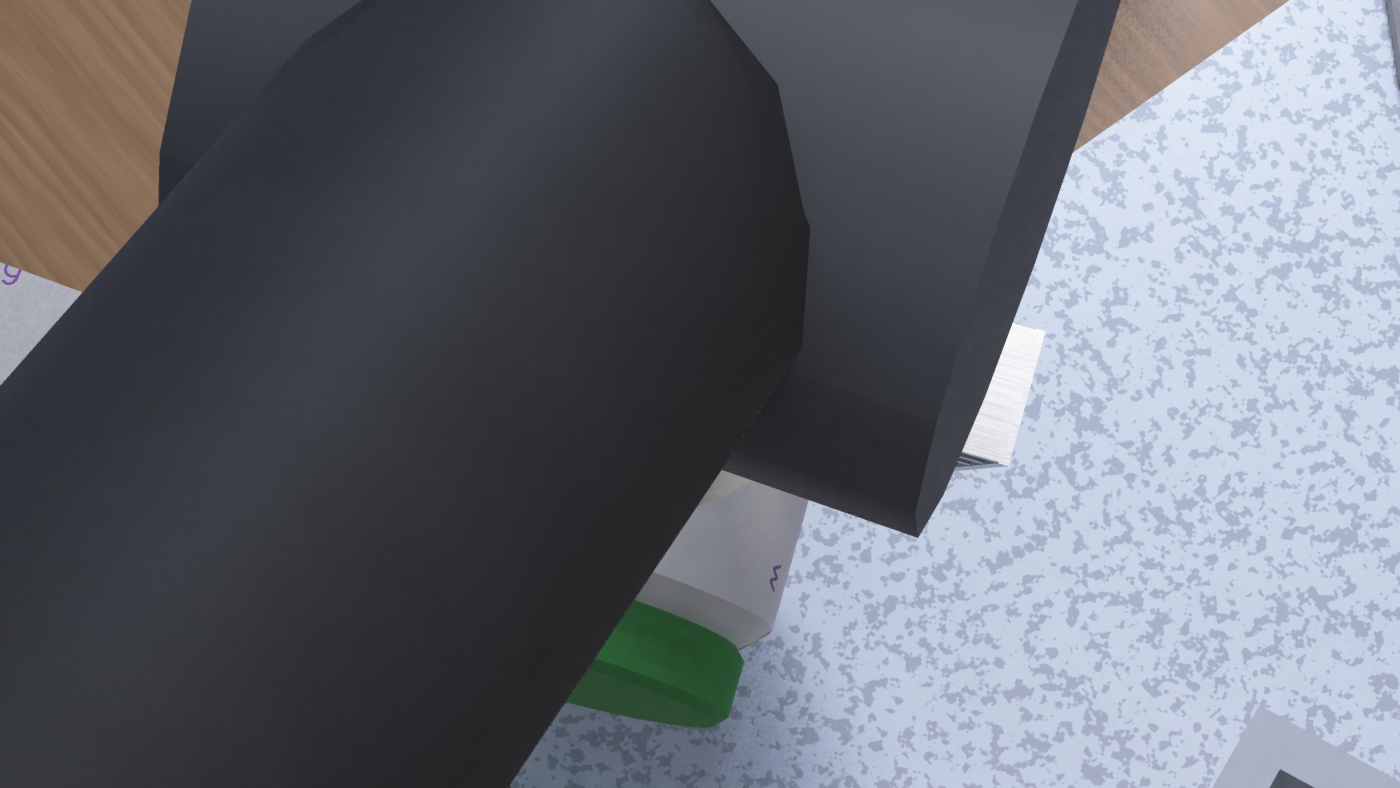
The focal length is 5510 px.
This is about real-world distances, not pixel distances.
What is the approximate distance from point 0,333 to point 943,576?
19.8 centimetres

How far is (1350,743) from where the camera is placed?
3.665 feet

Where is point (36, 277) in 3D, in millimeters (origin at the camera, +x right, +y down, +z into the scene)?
(-135, -24, 1118)

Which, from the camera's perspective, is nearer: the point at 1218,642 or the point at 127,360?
the point at 127,360

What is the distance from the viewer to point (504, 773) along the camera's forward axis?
638mm

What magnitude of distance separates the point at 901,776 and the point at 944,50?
42.4 cm

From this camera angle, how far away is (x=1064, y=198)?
1162 mm

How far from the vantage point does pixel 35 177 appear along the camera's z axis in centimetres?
116.0

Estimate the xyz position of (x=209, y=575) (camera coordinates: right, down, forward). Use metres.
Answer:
(-0.053, 0.020, 0.599)

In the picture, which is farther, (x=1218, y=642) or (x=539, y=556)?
(x=1218, y=642)

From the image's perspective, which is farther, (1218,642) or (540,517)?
(1218,642)

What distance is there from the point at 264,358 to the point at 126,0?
21.94 inches

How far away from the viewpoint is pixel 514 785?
3.640ft

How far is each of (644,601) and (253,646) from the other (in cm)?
42.0

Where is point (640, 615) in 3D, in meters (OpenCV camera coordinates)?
(-0.011, 0.041, 1.013)

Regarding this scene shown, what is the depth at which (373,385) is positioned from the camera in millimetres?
630

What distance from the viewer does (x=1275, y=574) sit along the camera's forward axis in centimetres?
113.1

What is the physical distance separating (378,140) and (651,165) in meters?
0.036

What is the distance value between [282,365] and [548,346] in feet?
0.124

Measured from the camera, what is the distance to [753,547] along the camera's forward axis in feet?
3.366

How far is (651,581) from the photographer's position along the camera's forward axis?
1011mm
